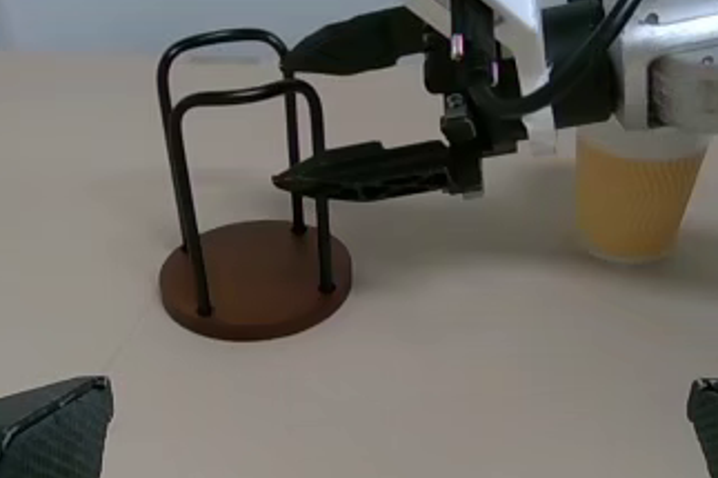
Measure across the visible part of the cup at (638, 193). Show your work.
Physical size ≈ 5.5 cm
Edges: (576, 185), (689, 201)
Size in pixels = √((689 − 576)² + (201 − 185)²) = 114 px
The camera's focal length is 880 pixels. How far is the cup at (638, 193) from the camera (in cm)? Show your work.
Depth = focal length × physical size / size in pixels = 880 × 5.5 / 114 = 42.5 cm
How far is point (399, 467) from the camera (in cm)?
35.6
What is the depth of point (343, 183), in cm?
36.1
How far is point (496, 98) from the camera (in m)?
0.33
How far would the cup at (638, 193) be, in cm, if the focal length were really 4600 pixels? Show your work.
Depth = focal length × physical size / size in pixels = 4600 × 5.5 / 114 = 221.9 cm
